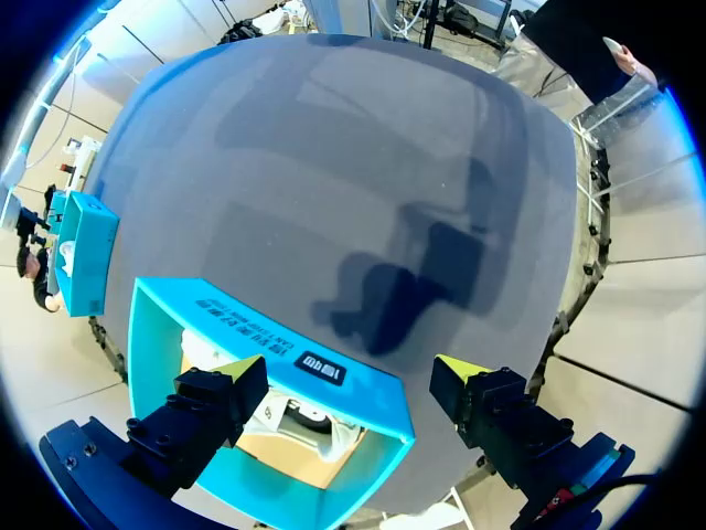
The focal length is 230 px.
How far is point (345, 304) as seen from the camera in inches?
12.62

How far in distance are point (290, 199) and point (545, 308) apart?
456mm

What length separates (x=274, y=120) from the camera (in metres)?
0.35

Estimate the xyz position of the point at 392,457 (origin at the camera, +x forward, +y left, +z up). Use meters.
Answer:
(0.173, -0.040, -0.185)

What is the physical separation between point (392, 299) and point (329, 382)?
14.3 cm

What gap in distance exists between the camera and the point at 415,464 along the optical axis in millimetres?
296

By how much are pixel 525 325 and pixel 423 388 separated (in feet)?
0.64

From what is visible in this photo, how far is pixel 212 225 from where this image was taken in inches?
13.72

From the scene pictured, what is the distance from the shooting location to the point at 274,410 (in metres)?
0.22

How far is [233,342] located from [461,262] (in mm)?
308

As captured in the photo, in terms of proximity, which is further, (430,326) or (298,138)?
(298,138)

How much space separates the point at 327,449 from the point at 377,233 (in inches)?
11.41

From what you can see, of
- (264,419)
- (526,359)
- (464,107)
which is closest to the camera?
(264,419)

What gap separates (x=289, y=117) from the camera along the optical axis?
0.34 metres

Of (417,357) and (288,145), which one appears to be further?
(288,145)

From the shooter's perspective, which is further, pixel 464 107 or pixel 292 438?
pixel 464 107

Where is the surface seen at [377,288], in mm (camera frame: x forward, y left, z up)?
(317, -36, -25)

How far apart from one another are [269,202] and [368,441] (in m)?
0.39

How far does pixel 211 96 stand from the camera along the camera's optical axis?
37.4cm

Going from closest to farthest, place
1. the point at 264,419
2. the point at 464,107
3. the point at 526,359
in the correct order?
the point at 264,419, the point at 526,359, the point at 464,107

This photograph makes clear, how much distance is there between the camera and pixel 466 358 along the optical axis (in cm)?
30.0

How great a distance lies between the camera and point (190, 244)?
0.35m

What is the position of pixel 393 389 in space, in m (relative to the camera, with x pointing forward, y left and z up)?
(0.263, -0.053, -0.149)
